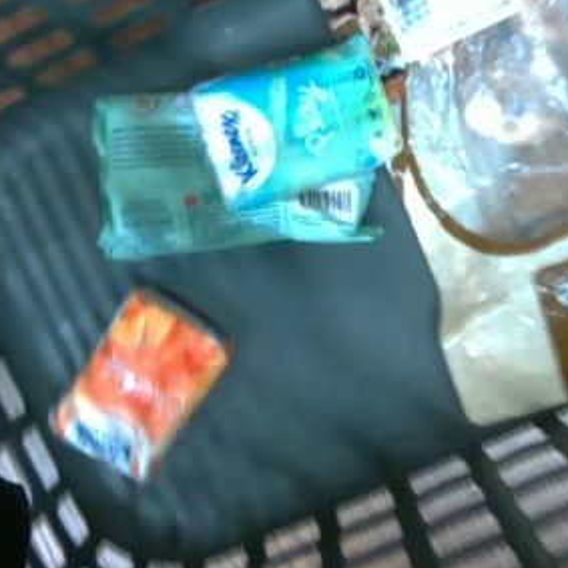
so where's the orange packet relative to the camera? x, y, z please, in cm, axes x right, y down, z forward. (-6.5, 3.5, 28.9)
